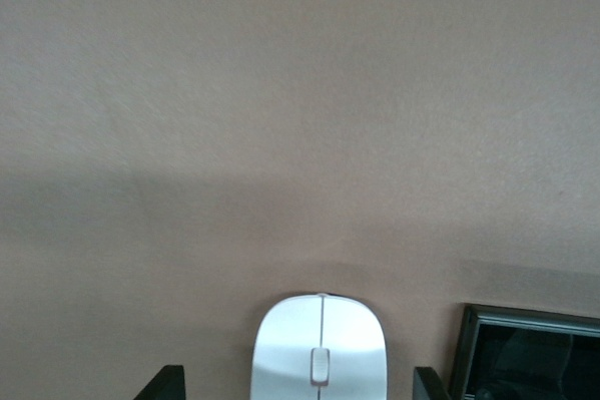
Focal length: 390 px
Q1. Which side of the phone at 545,377, right or left from the camera's view, is nearer to the white mouse at 317,393 for a hand to reach in?
A) right B) left
A1. B

Q2. In this photo, which edge of the phone at 545,377 faces toward the white mouse at 317,393: right or left?
A) left B) right
A2. A

